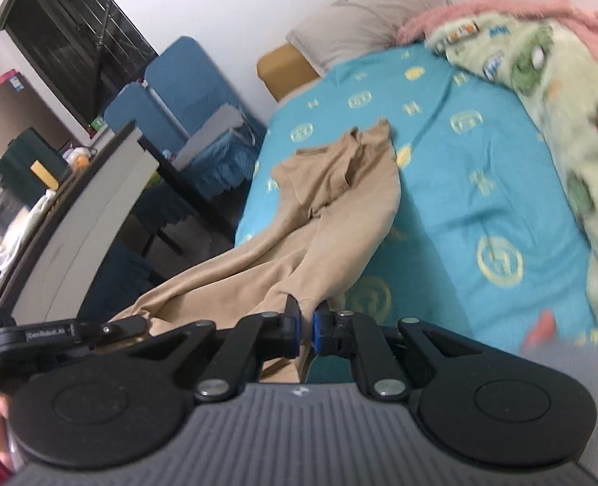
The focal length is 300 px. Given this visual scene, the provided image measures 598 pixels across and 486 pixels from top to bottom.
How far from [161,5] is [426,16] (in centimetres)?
124.2

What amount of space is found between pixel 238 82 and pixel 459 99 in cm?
116.6

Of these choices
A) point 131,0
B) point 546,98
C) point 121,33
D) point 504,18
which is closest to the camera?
point 546,98

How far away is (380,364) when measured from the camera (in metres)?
0.07

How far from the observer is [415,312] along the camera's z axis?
35.6 centimetres

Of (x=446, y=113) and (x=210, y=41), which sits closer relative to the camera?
(x=446, y=113)

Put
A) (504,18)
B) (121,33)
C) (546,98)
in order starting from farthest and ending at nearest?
(121,33), (504,18), (546,98)

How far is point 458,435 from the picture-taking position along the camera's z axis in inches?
1.62

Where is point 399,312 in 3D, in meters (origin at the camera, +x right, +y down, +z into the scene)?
(0.129, 0.091, 0.367)

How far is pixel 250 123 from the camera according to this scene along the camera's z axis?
1390 millimetres

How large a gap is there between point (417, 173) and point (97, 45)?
1930mm

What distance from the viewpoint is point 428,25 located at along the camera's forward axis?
28.92 inches

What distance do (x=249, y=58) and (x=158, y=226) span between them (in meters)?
1.01

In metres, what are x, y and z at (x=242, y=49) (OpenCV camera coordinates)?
(-0.283, -0.942, 1.234)

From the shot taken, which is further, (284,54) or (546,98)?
(284,54)

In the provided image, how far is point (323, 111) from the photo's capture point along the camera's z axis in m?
0.88

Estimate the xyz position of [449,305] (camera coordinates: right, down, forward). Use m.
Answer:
(0.185, 0.079, 0.334)

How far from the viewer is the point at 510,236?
1.119 feet

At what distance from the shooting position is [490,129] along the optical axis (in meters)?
0.48

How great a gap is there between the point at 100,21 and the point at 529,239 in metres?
2.12

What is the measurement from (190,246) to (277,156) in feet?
3.35

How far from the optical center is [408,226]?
1.448 feet

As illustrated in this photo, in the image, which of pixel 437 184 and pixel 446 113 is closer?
pixel 437 184
